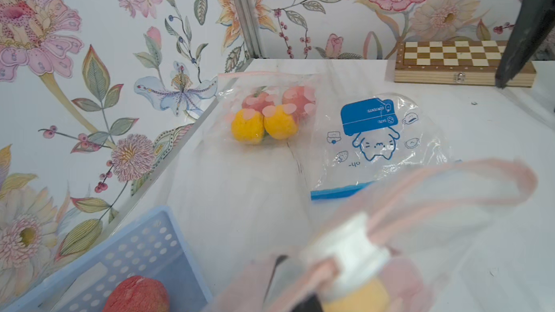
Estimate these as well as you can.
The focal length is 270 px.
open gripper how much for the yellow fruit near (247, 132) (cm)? 5.8
